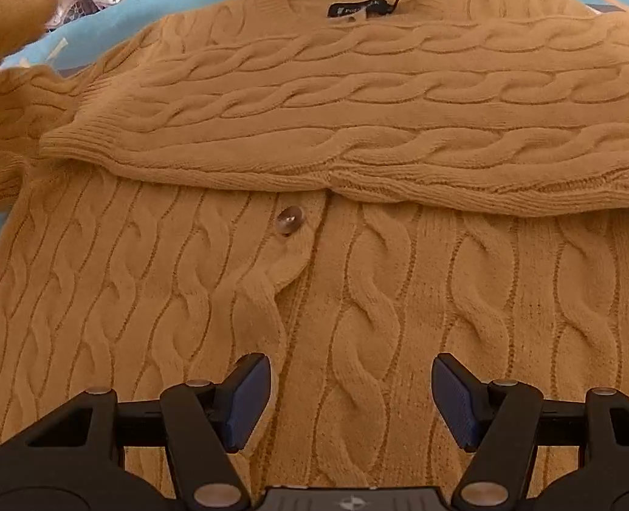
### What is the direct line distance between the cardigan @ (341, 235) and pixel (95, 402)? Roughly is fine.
17cm

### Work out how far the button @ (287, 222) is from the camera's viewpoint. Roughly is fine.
24cm

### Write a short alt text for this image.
A tan cable-knit cardigan lies spread out with a sleeve folded across it, in front of a black robot gripper.

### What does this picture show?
It shows a close view of a mustard-tan knitted cardigan with a brown button, laid over a light blue surface, with two dark gripper fingers at the bottom edge.

